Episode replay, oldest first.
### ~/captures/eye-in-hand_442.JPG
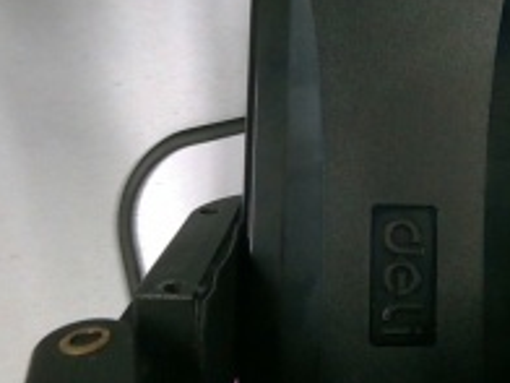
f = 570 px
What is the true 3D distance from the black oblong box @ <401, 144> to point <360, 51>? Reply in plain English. roughly 0.6 inches
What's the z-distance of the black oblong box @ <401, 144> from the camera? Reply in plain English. Roughly 3.0 inches.
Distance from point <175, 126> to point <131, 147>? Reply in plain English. Looks like 0.4 inches.
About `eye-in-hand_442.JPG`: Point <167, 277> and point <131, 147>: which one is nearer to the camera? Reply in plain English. Closer: point <167, 277>
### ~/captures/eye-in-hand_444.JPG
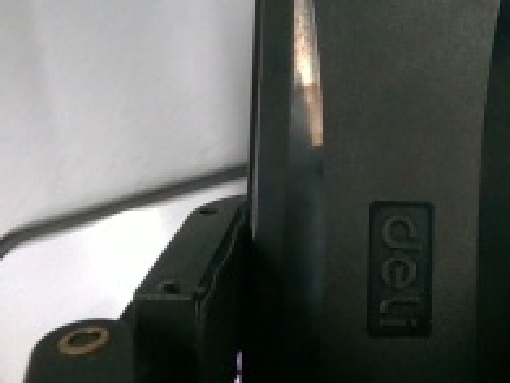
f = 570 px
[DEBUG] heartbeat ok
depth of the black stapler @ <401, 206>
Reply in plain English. Roughly 3.0 inches from the viewpoint.
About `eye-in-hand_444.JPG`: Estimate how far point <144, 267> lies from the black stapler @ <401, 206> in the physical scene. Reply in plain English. Straight line: 2.6 inches.
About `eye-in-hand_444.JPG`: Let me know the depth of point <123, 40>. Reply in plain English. Estimated at 5.1 inches.
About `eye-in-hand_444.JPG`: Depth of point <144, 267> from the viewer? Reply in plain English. It's about 4.8 inches away.
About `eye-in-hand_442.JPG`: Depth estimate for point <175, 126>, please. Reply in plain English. Somewhere near 4.7 inches.
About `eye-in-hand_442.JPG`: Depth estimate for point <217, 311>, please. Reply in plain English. Its depth is about 2.7 inches.
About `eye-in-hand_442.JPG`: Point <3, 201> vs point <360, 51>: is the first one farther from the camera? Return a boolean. true
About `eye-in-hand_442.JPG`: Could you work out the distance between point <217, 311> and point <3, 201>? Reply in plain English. 2.8 inches
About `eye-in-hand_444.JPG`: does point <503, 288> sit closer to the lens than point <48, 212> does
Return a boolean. true
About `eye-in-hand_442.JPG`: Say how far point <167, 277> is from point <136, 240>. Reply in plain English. The distance is about 2.0 inches.
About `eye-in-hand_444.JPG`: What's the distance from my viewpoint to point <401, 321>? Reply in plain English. 2.9 inches, roughly.
